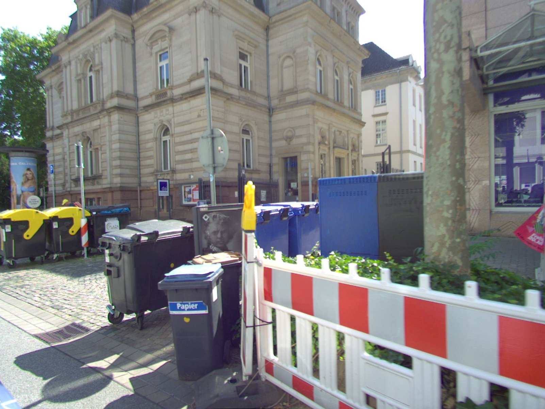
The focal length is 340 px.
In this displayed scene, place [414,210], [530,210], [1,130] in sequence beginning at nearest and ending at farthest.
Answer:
[414,210], [530,210], [1,130]

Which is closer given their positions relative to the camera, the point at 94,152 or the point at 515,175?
the point at 515,175

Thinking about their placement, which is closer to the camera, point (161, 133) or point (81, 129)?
point (161, 133)

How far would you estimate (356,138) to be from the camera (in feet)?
85.0

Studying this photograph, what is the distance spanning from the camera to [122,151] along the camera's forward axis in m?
19.7

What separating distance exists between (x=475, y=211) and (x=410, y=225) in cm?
261

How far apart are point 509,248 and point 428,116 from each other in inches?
245

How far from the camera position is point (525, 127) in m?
9.50

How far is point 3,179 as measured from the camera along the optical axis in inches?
1954

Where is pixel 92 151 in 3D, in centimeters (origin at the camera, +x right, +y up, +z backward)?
(-1181, 338, -2151)

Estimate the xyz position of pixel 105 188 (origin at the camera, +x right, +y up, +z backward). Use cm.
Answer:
(-1025, 97, -2014)

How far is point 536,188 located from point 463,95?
8.92 meters

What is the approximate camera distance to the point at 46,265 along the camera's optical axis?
8.73 m

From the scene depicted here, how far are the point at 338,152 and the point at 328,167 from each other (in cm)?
179

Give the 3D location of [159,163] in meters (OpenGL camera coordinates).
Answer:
(-6.65, 2.36, -19.55)

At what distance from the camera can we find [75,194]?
72.6 feet

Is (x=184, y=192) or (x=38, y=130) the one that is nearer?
(x=184, y=192)

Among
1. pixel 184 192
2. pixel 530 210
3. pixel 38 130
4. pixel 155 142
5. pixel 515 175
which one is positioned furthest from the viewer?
pixel 38 130

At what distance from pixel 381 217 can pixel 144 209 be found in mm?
17596

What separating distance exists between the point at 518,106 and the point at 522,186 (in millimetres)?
2066

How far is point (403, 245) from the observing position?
513cm

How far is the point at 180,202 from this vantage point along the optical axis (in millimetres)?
17657

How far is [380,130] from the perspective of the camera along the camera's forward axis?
40.3 metres
